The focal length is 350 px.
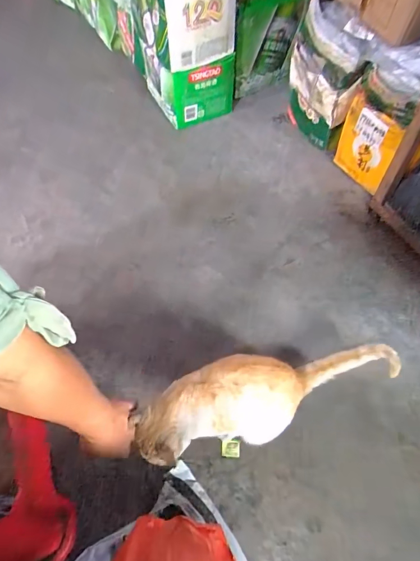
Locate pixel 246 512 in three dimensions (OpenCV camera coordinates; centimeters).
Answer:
(6.9, 43.7, 66.7)

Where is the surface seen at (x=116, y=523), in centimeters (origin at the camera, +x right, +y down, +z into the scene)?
(-17.8, 46.0, 67.3)

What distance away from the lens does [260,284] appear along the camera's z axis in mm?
932

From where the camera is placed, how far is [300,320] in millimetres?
873

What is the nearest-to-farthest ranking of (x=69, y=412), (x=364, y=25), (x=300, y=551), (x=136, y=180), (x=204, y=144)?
(x=69, y=412)
(x=300, y=551)
(x=364, y=25)
(x=136, y=180)
(x=204, y=144)

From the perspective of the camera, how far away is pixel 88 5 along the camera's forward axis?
4.491 feet

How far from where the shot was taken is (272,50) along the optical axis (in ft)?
4.081

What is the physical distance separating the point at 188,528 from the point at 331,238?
0.806m

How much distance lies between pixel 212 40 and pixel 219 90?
0.155m

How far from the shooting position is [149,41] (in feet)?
3.501

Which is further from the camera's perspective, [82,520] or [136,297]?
[136,297]

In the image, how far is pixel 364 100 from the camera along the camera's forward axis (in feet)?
3.112

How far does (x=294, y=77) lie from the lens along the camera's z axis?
1.132 m

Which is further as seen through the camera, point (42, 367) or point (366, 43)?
point (366, 43)

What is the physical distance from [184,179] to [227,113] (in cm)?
36.0

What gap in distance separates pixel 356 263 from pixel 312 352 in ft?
0.927

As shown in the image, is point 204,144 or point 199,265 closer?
point 199,265

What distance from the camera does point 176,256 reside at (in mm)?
1015

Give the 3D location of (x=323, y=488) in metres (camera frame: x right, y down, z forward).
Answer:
(0.223, 0.407, 0.695)

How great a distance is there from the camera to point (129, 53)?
51.17 inches

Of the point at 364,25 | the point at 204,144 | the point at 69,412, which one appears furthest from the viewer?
the point at 204,144

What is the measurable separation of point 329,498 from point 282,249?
23.09 inches

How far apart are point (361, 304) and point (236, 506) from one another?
541mm
